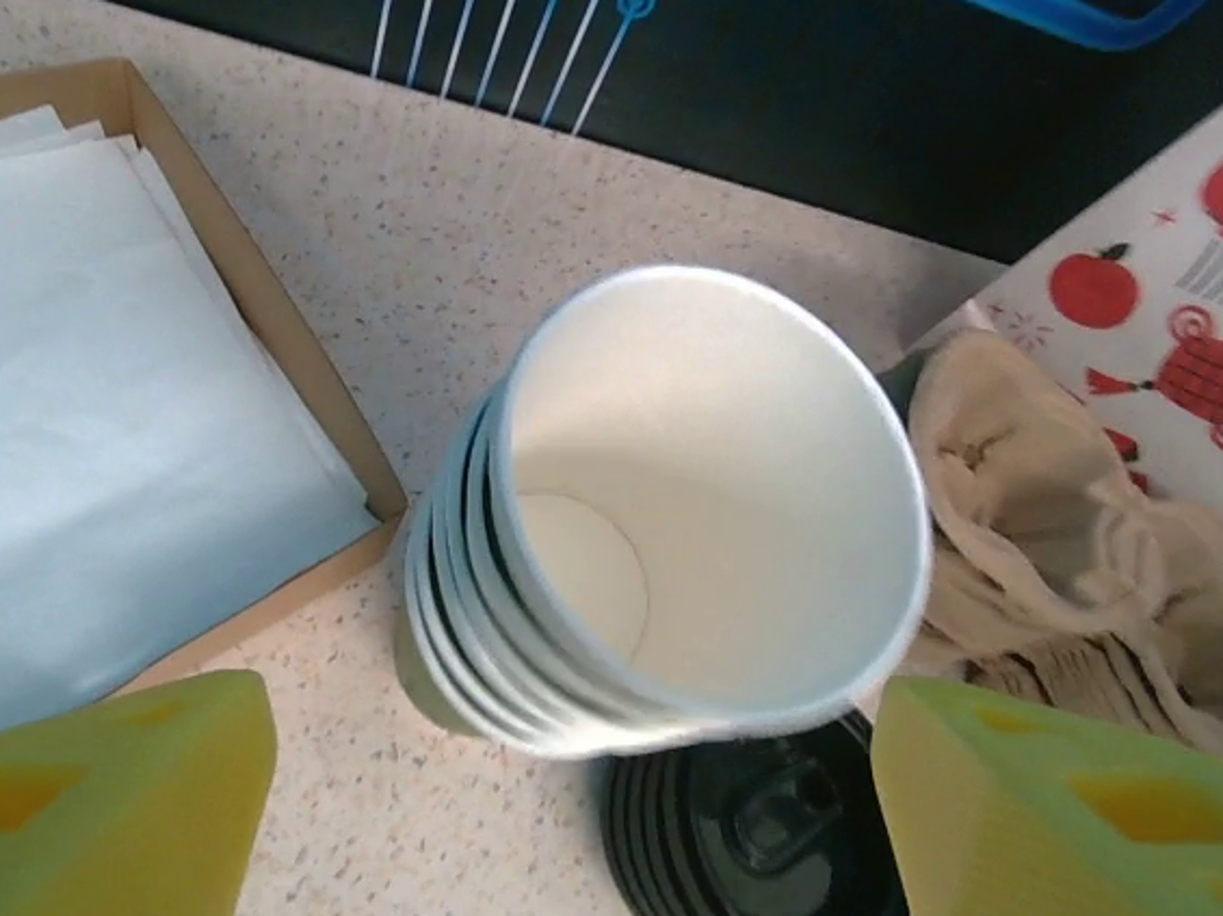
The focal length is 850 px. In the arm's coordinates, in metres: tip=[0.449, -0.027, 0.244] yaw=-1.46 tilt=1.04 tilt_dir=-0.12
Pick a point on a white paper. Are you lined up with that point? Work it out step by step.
White paper: at (96, 477)
Where the gripper would land, going straight down: (331, 827)
Gap right in the picture ~ -0.097 m
Gap up in the picture ~ 0.103 m
Picture right, in the arm's axes = (cos(yaw), sin(yaw)) = (cos(-1.46), sin(-1.46)) = (0.111, -0.994)
Picture up, in the arm's axes = (-sin(yaw), cos(yaw)) = (0.994, 0.111)
Move = gap right * picture right + gap up * picture up = -0.097 * (0.111, -0.994) + 0.103 * (0.994, 0.111) = (0.092, 0.108) m
Goal = tip + move = (0.449, -0.027) + (0.092, 0.108) = (0.541, 0.081) m
Length of the move = sqrt(0.092**2 + 0.108**2) = 0.142 m
Lined up (within 0.02 m)? 0.142 >= 0.02, so no
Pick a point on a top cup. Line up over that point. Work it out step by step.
Top cup: at (730, 607)
Where the gripper would land, going straight down: (331, 827)
Gap right in the picture ~ 0.074 m
Gap up in the picture ~ 0.044 m
Picture right, in the arm's axes = (cos(yaw), sin(yaw)) = (cos(-1.46), sin(-1.46)) = (0.111, -0.994)
Picture up, in the arm's axes = (-sin(yaw), cos(yaw)) = (0.994, 0.111)
Move = gap right * picture right + gap up * picture up = 0.074 * (0.111, -0.994) + 0.044 * (0.994, 0.111) = (0.052, -0.069) m
Goal = tip + move = (0.449, -0.027) + (0.052, -0.069) = (0.501, -0.096) m
Length of the move = sqrt(0.052**2 + (-0.069)**2) = 0.086 m
Already lined up (within 0.02 m)? 0.086 >= 0.02, so no
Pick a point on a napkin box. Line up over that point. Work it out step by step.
Napkin box: at (107, 92)
Where the gripper would land, going straight down: (331, 827)
Gap right in the picture ~ -0.128 m
Gap up in the picture ~ 0.250 m
Picture right, in the arm's axes = (cos(yaw), sin(yaw)) = (cos(-1.46), sin(-1.46)) = (0.111, -0.994)
Picture up, in the arm's axes = (-sin(yaw), cos(yaw)) = (0.994, 0.111)
Move = gap right * picture right + gap up * picture up = -0.128 * (0.111, -0.994) + 0.250 * (0.994, 0.111) = (0.234, 0.155) m
Goal = tip + move = (0.449, -0.027) + (0.234, 0.155) = (0.683, 0.128) m
Length of the move = sqrt(0.234**2 + 0.155**2) = 0.281 m
Already lined up (within 0.02 m)? 0.281 >= 0.02, so no
